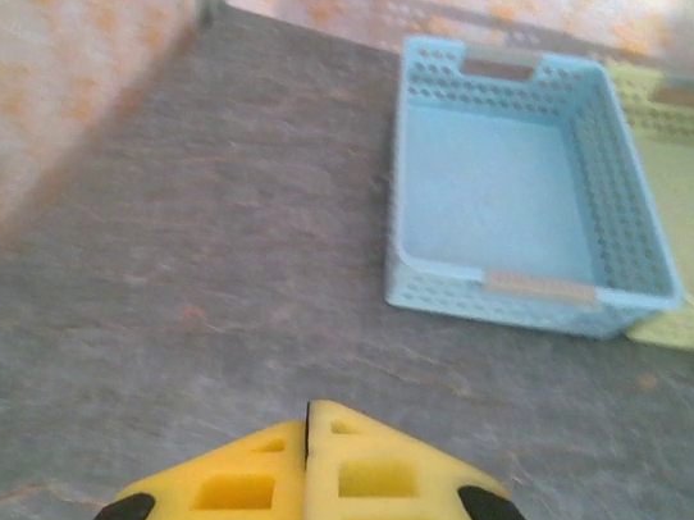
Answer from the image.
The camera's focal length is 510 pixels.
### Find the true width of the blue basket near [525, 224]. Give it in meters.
approx. 0.213 meters

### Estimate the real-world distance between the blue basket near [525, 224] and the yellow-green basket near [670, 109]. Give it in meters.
approx. 0.231 meters

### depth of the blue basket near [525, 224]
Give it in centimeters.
approx. 48.9 centimeters

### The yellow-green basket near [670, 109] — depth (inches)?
approx. 21.4 inches

